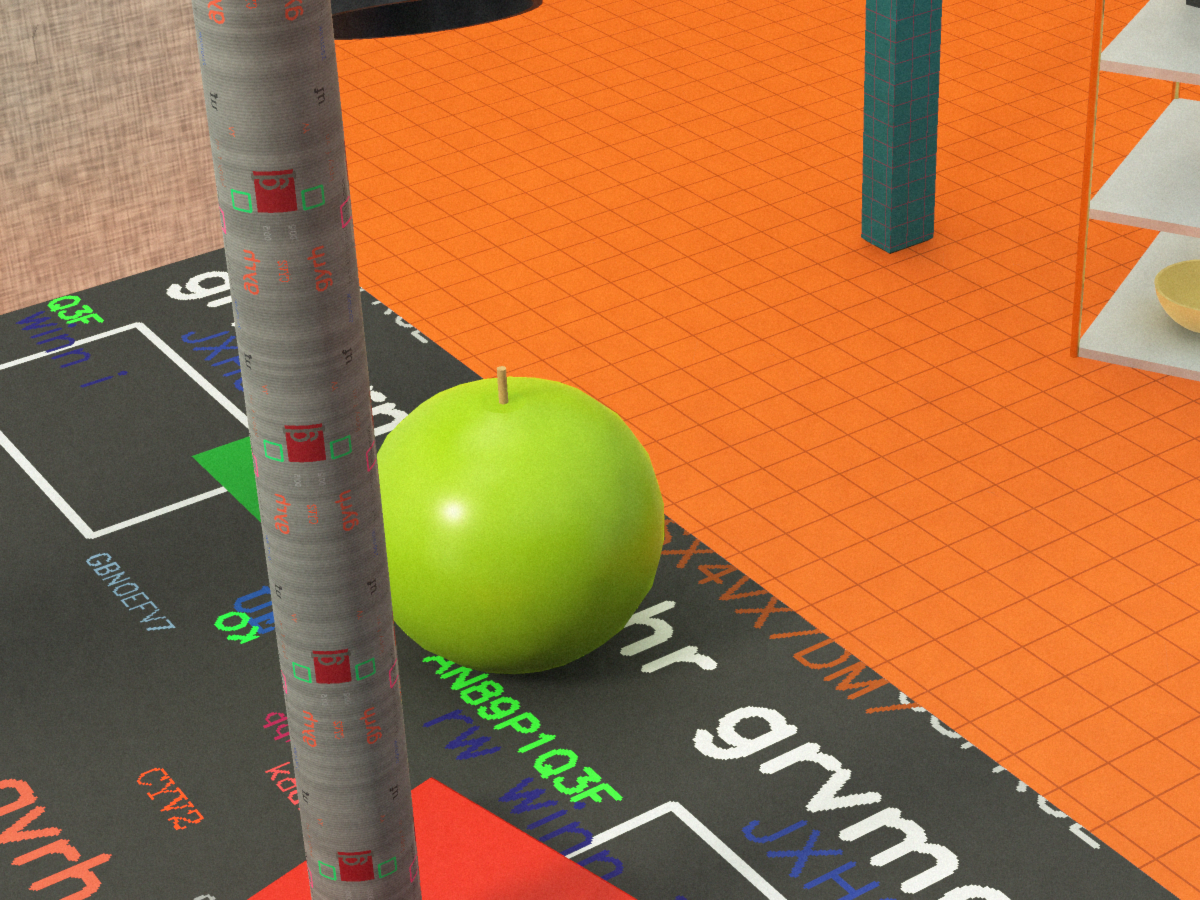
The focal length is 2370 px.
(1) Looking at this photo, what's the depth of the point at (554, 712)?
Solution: 0.640 m.
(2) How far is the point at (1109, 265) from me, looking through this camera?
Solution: 2.378 m.
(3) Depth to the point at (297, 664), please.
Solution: 0.472 m.
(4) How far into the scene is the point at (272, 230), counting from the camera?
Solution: 0.421 m.
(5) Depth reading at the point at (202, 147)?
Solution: 0.964 m.
